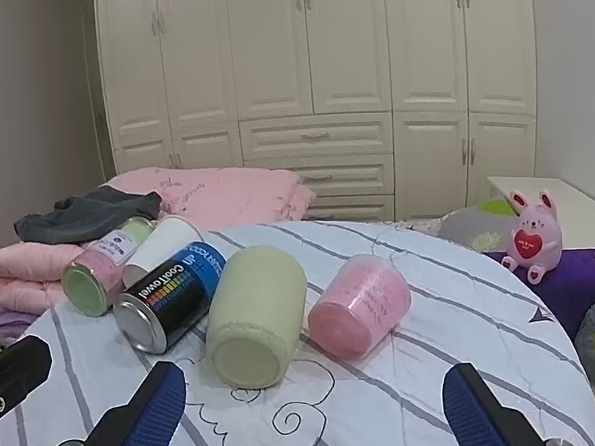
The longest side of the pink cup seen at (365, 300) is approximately 87 millimeters.
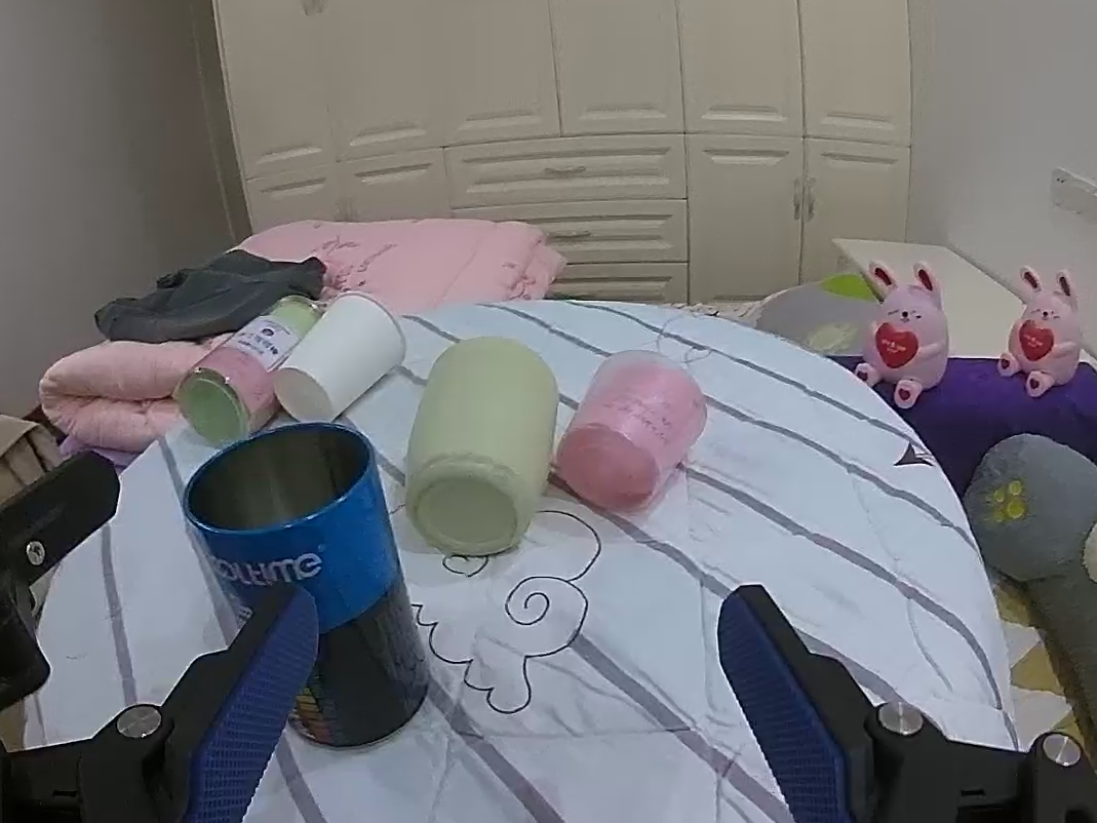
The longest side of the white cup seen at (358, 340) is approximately 102 millimeters.
